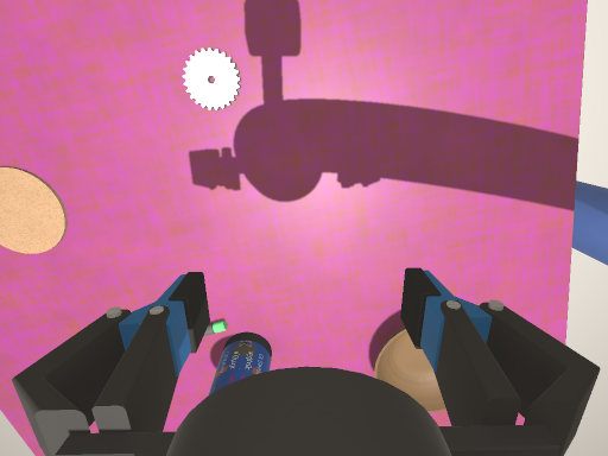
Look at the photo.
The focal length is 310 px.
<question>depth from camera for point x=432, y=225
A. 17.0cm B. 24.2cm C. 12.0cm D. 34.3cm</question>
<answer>D. 34.3cm</answer>
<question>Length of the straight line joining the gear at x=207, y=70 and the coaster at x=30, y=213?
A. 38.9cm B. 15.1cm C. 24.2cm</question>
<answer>C. 24.2cm</answer>
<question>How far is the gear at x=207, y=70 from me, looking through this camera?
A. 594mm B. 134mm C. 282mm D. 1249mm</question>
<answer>C. 282mm</answer>
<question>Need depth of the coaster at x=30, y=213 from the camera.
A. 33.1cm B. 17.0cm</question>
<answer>A. 33.1cm</answer>
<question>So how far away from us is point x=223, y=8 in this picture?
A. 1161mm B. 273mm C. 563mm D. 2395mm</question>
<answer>B. 273mm</answer>
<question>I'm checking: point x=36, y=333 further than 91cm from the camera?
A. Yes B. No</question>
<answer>B. No</answer>
